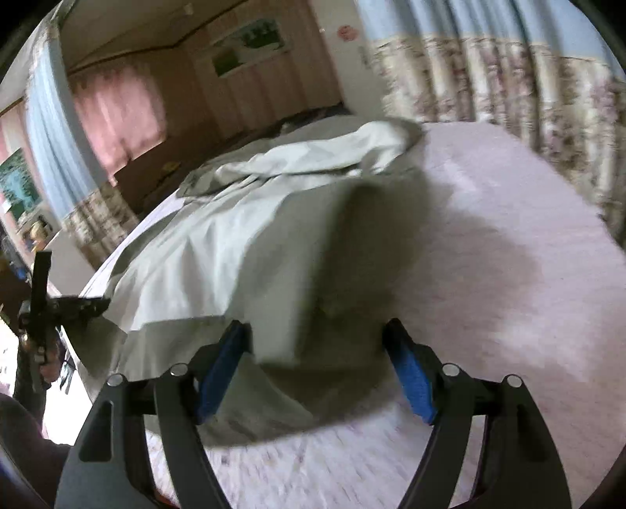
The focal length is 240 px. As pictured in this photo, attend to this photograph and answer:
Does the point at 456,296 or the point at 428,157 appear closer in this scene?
the point at 456,296

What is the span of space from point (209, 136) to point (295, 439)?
404.0cm

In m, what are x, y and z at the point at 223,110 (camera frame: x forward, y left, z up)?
(3.116, 1.447, 2.336)

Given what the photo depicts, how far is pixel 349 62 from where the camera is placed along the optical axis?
1897 millimetres

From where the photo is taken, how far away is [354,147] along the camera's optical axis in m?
0.334

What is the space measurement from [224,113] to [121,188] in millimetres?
2044

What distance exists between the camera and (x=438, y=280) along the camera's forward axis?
0.520 ft

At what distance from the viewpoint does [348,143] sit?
343 millimetres

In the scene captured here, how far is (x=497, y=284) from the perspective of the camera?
0.134 metres

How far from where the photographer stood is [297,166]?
13.93 inches

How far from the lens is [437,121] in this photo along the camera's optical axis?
0.475 metres

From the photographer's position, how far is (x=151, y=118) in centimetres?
225.0

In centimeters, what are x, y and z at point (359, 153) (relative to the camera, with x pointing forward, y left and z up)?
(32.5, -6.6, 15.2)

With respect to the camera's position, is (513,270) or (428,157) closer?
(513,270)

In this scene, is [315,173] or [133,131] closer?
[315,173]

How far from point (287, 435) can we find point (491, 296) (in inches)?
6.18

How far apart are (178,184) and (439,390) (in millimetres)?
2498
